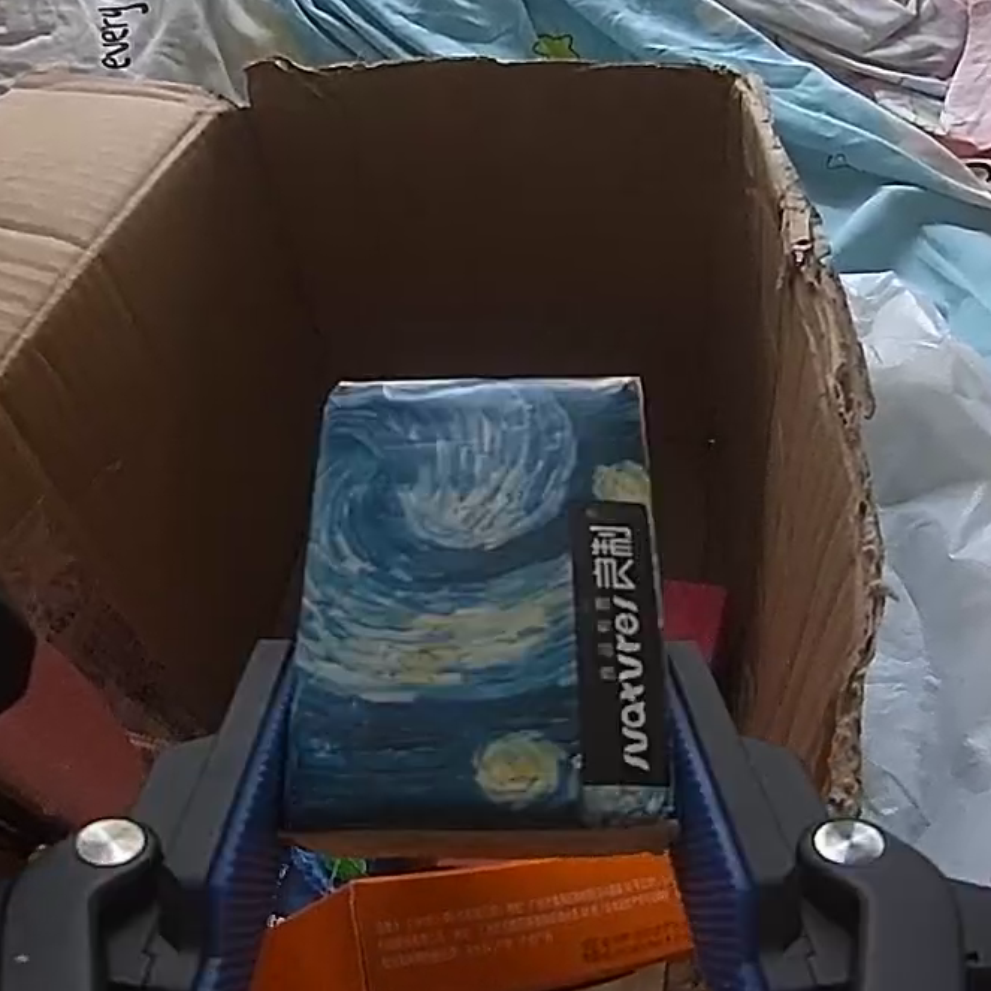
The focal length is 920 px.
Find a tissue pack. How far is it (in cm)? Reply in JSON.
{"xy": [476, 682], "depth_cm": 10.0}
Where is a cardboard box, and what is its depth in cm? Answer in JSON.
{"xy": [136, 284], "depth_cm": 22.8}
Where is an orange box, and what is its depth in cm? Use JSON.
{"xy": [501, 931], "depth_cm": 12.7}
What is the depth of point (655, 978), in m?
0.209
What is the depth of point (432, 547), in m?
0.112
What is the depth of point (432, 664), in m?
0.102
